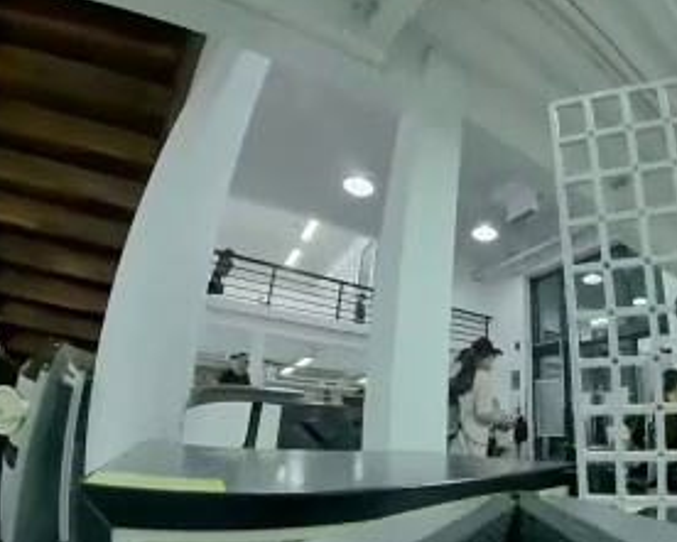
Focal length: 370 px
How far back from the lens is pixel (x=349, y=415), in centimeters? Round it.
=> 150 cm
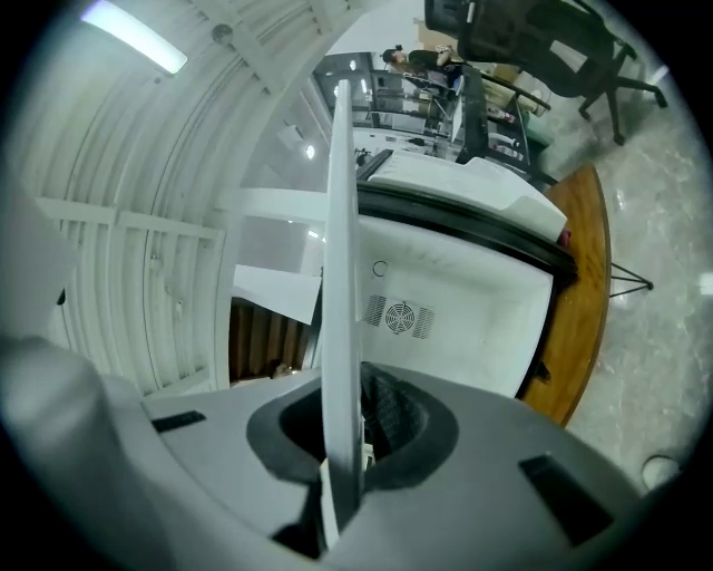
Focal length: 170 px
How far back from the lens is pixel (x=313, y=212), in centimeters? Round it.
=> 115 cm
